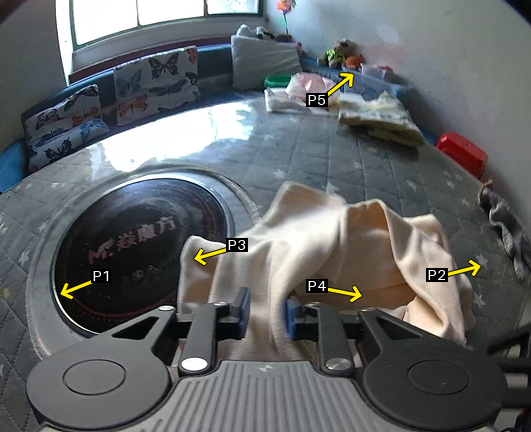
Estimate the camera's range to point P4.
about 0.188 metres
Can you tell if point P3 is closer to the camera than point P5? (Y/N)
Y
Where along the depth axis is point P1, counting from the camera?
about 0.196 metres
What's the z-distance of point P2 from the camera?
about 0.229 metres
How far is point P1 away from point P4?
about 0.300 metres
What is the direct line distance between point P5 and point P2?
about 1.611 metres
